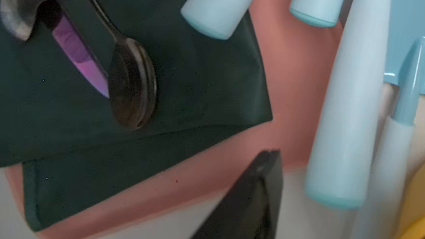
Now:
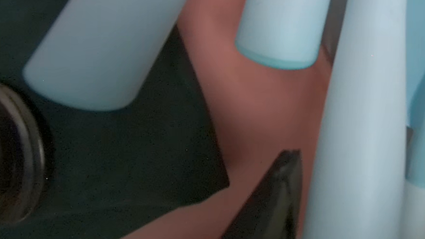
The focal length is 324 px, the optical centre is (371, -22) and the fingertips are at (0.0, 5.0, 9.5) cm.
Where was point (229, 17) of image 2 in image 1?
[281, 2]
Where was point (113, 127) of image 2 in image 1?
[199, 73]
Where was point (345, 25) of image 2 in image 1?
[353, 4]
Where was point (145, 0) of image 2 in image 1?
out of view
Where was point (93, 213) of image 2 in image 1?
[180, 133]
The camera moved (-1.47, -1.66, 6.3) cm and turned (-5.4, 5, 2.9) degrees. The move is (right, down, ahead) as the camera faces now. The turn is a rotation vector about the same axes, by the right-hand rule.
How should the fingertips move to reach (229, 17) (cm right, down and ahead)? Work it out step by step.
Same point in image 1: (281, 2)
Lens distortion: small
Corrected for the turn = (281, 2) rotated by (5.4, -5, -2.9) degrees = (251, -23)
Disparity in y = -23 - 17 = -40 px
Pixels from centre = -23 - (-22) = -1 px
Depth = (focal length × move down - pixels from centre × move ahead) / disparity = (324 × (-1.66) - (-1) × 6.3) / (-40) = (-537.84 - (-6.3)) / (-40) = -531.54 / (-40) = 13.3 cm
Right of the camera = (x - centre x) × depth / focal length = (229 - 371) × 13.3 / 324 = -5.8 cm
Down from the camera = (y - centre y) × depth / focal length = (17 - (-22)) × 13.3 / 324 = 1.6 cm
Offset = (right, down, depth) - fingertips = (-5.8, 1.6, 13.3) - (0.0, 5.0, 9.5) = (-5.8, -3.4, 3.8) cm
Would the fingertips close on that exact spot? no
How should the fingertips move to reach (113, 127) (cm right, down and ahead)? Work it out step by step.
Same point in image 1: (199, 73)
Lens distortion: small
Corrected for the turn = (199, 73) rotated by (5.4, -5, -2.9) degrees = (170, 54)
Disparity in y = 54 - 127 = -73 px
Pixels from centre = 54 - (-22) = 76 px
Depth = (focal length × move down - pixels from centre × move ahead) / disparity = (324 × (-1.66) - 76 × 6.3) / (-73) = (-537.84 - 478.8) / (-73) = -1016.64 / (-73) = 13.9 cm
Right of the camera ≈ -11.1 cm
Down from the camera ≈ 6.0 cm
Offset = (right, down, depth) - fingertips = (-11.1, 6.0, 13.9) - (0.0, 5.0, 9.5) = (-11.1, 1.0, 4.4) cm
Would the fingertips close on that exact spot? no
